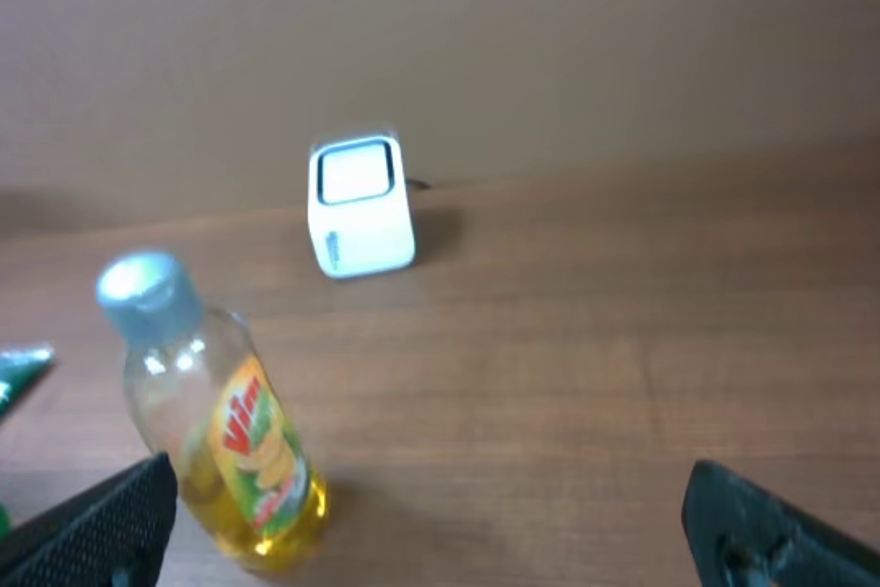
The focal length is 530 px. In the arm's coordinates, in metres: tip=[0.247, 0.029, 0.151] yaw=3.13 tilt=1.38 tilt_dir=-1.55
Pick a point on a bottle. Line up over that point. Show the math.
Bottle: at (204, 408)
Spot straight below the gripper: below the picture
Gap right in the picture ≈ -0.101 m
Gap up in the picture ≈ 0.085 m
Picture right, in the arm's axes = (cos(yaw), sin(yaw)) = (cos(3.13), sin(3.13)) = (-1.000, 0.012)
Picture up, in the arm's axes = (-sin(yaw), cos(yaw)) = (-0.012, -1.000)
Move = gap right · picture right + gap up · picture up = -0.101 · (-1.000, 0.012) + 0.085 · (-0.012, -1.000) = (0.100, -0.086) m
Target = tip + move = (0.247, 0.029) + (0.100, -0.086) = (0.347, -0.057) m
Length of the move = √(0.100² + (-0.086)²) = 0.132 m
Already lined up (within 0.02 m)? 0.132 ≥ 0.02, so no
